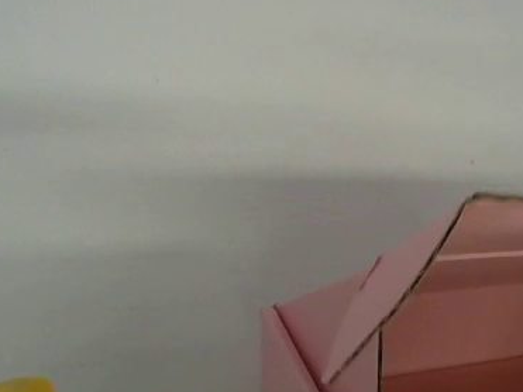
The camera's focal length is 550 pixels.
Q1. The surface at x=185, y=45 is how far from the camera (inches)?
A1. 12.9 in.

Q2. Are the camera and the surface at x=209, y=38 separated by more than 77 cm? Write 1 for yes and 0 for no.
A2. 0

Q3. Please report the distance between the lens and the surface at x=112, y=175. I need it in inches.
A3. 10.5 in.

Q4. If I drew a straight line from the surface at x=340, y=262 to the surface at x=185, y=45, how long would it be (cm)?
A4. 15.7 cm.

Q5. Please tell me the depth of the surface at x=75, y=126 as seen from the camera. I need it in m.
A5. 0.279 m.

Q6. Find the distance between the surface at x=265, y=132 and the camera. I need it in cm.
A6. 30.2 cm.

